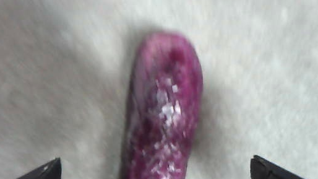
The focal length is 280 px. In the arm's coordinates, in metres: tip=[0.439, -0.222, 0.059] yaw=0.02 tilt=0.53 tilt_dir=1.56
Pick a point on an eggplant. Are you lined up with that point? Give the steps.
Eggplant: at (161, 159)
Where the gripper would land: (156, 165)
Offset right in the image ≈ 0.003 m
Offset up in the image ≈ 0.003 m
Image right, in the arm's axes = (cos(yaw), sin(yaw)) = (cos(0.02), sin(0.02)) = (1.000, 0.020)
Image up, in the arm's axes = (-sin(yaw), cos(yaw)) = (-0.020, 1.000)
Move = offset right × image right + offset up × image up = 0.003 × (1.000, 0.020) + 0.003 × (-0.020, 1.000) = (0.003, 0.003) m
Target = tip + move = (0.439, -0.222) + (0.003, 0.003) = (0.442, -0.219) m
Distance to move = √(0.003² + 0.003²) = 0.004 m
Lined up (within 0.02 m)? 0.004 < 0.02, so yes
